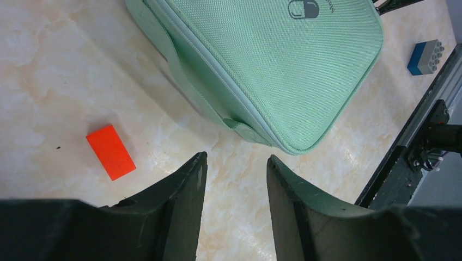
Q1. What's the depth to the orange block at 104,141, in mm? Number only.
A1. 222

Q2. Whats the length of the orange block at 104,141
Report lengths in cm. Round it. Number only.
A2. 5

